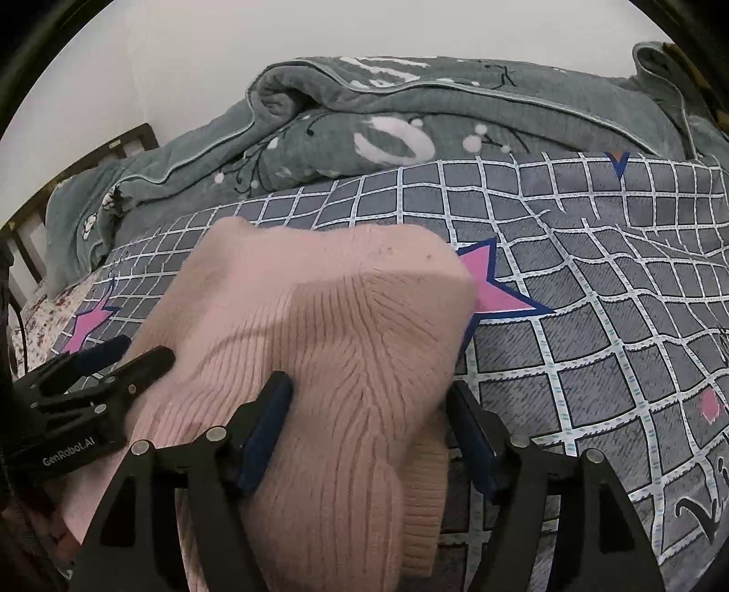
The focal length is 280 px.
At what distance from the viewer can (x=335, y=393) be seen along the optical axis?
9.7 centimetres

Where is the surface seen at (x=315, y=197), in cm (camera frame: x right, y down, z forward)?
(-6.3, -13.1, 30.3)

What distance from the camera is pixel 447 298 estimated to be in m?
0.125

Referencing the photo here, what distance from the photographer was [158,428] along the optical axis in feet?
0.291

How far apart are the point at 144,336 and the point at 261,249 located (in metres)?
0.106

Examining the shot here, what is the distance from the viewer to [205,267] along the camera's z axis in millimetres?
185

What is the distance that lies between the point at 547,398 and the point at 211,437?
13.6cm

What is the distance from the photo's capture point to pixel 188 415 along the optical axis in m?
0.096

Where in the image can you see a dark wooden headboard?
(27, 210)

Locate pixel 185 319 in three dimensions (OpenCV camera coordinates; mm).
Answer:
(-117, 6, 151)

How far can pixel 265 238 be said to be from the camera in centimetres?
20.4

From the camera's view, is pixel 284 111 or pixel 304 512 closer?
pixel 304 512

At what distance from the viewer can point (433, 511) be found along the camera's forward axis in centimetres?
7.2

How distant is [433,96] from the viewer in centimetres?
25.3

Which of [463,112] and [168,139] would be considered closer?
[463,112]

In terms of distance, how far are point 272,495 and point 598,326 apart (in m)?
0.173

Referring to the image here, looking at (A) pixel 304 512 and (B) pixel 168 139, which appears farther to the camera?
(B) pixel 168 139

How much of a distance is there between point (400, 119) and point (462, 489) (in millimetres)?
347
